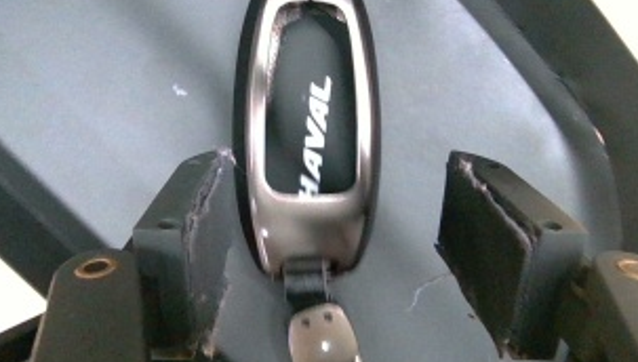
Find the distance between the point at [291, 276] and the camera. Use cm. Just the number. 12.9
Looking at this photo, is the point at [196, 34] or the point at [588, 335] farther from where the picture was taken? point at [196, 34]
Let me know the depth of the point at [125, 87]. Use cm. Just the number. 13.3
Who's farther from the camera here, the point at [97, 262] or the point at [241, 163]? point at [241, 163]
